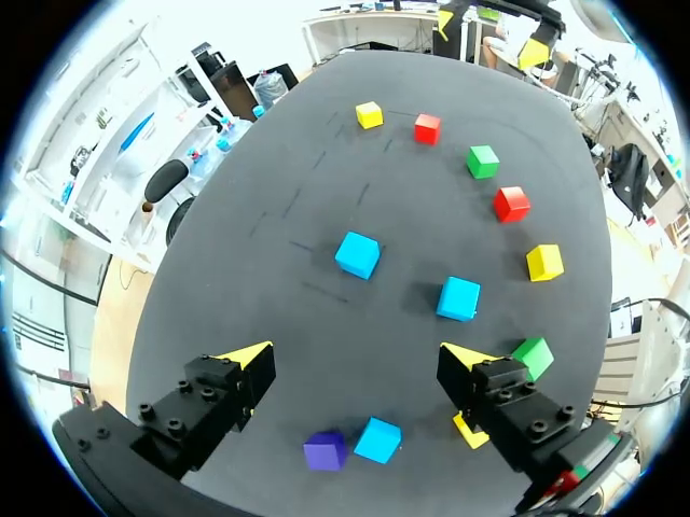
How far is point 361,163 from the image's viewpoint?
0.28m

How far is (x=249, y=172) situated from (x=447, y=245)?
0.31 m

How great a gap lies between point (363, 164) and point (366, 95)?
200 mm

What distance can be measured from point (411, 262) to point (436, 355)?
95 millimetres

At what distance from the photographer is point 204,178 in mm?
988

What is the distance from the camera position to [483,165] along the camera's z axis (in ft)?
0.72

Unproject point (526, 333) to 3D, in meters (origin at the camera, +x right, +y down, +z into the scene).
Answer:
(0.175, 0.072, 0.175)

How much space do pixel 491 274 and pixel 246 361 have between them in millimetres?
224

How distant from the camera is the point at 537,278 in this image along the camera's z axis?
179mm

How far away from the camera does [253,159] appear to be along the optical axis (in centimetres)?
32.6

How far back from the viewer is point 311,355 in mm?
208

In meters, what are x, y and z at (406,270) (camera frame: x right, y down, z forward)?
(0.051, 0.008, 0.221)

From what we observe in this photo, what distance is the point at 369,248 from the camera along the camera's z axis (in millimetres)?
204

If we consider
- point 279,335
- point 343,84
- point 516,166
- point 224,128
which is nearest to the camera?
point 279,335

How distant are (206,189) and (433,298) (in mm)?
401

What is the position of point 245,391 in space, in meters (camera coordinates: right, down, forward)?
(-0.043, 0.050, 0.070)

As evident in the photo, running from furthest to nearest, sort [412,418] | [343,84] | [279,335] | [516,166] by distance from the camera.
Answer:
[343,84], [516,166], [279,335], [412,418]

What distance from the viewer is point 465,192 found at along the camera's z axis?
0.24 m

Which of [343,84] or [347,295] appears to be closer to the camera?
[347,295]

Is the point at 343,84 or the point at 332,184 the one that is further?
the point at 343,84

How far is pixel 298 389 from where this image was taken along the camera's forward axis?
7.77 inches

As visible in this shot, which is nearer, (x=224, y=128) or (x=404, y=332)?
(x=404, y=332)

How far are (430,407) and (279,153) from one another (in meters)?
0.39
